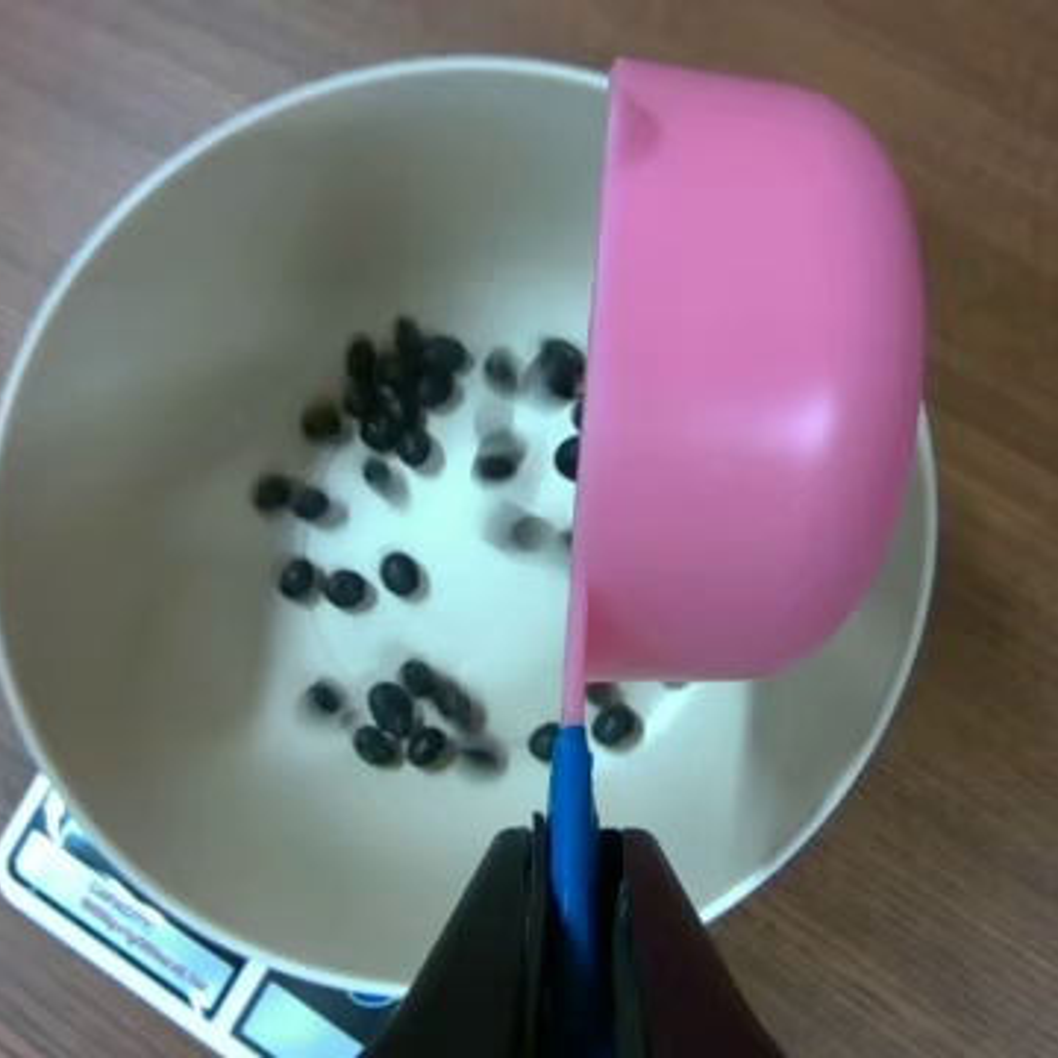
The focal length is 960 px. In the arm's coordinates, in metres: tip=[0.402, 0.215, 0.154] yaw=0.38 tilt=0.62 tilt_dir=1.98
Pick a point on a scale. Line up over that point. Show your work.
Scale: pixel (257, 1015)
Spot straight below the gripper: (589, 786)
Offset right in the image ≈ -0.082 m
Offset up in the image ≈ -0.058 m
Image right, in the arm's axes = (cos(yaw), sin(yaw)) = (cos(0.38), sin(0.38)) = (0.929, 0.371)
Image up, in the arm's axes = (-sin(yaw), cos(yaw)) = (-0.371, 0.929)
Move = offset right · image right + offset up · image up = -0.082 · (0.929, 0.371) + (-0.058) · (-0.371, 0.929) = (-0.055, -0.084) m
New position = tip + move = (0.402, 0.215) + (-0.055, -0.084) = (0.347, 0.131) m
Distance to move = √((-0.055)² + (-0.084)²) = 0.100 m
Lined up to begin with (within 0.02 m)? 0.100 ≥ 0.02, so no
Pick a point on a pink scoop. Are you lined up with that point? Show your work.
Pink scoop: pixel (753, 339)
Spot straight below the gripper: (589, 786)
Offset right in the image ≈ 0.017 m
Offset up in the image ≈ 0.049 m
Image right, in the arm's axes = (cos(yaw), sin(yaw)) = (cos(0.38), sin(0.38)) = (0.929, 0.371)
Image up, in the arm's axes = (-sin(yaw), cos(yaw)) = (-0.371, 0.929)
Move = offset right · image right + offset up · image up = 0.017 · (0.929, 0.371) + 0.049 · (-0.371, 0.929) = (-0.002, 0.052) m
New position = tip + move = (0.402, 0.215) + (-0.002, 0.052) = (0.400, 0.267) m
Distance to move = √((-0.002)² + 0.052²) = 0.052 m
Lined up (within 0.02 m)? 0.052 ≥ 0.02, so no
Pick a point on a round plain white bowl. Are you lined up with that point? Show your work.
Round plain white bowl: pixel (389, 195)
Spot straight below the gripper: (589, 786)
Offset right in the image ≈ -0.044 m
Offset up in the image ≈ 0.127 m
Image right, in the arm's axes = (cos(yaw), sin(yaw)) = (cos(0.38), sin(0.38)) = (0.929, 0.371)
Image up, in the arm's axes = (-sin(yaw), cos(yaw)) = (-0.371, 0.929)
Move = offset right · image right + offset up · image up = -0.044 · (0.929, 0.371) + 0.127 · (-0.371, 0.929) = (-0.088, 0.102) m
New position = tip + move = (0.402, 0.215) + (-0.088, 0.102) = (0.314, 0.317) m
Distance to move = √((-0.088)² + 0.102²) = 0.135 m
Lined up (within 0.02 m)? 0.135 ≥ 0.02, so no
